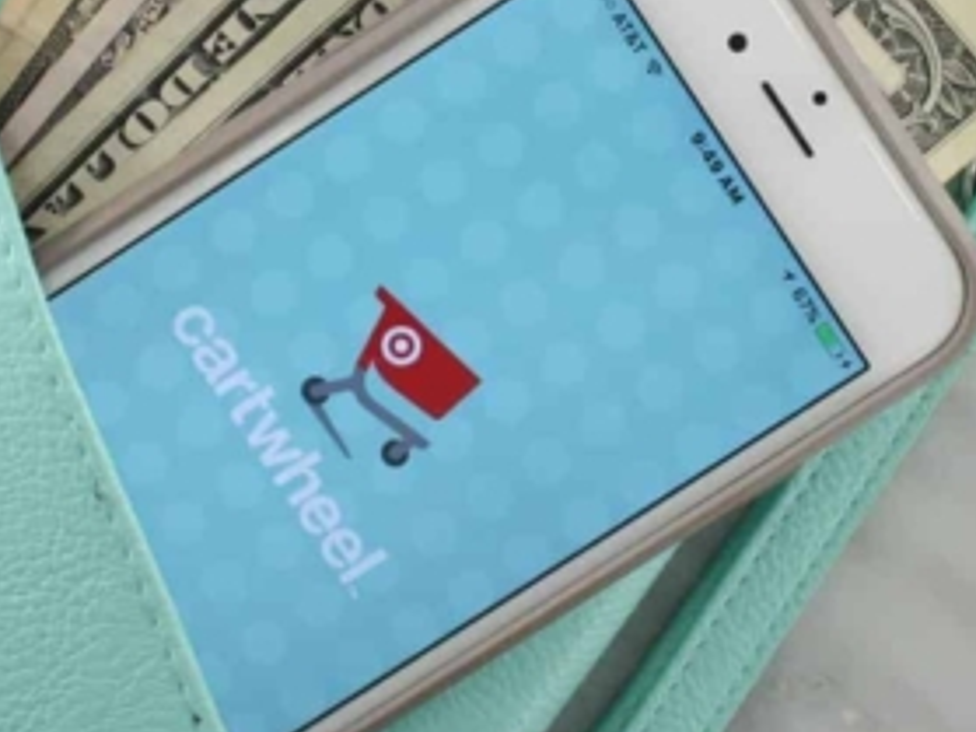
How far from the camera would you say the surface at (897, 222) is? 33.7 cm
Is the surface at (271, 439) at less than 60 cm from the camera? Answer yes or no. Yes
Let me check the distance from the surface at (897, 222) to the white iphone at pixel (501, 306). 4.9 cm
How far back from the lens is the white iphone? 33.9 cm
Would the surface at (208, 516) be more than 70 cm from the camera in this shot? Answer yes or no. No
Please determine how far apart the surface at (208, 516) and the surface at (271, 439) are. 1.2 cm
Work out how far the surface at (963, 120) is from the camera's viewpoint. 35.1 cm
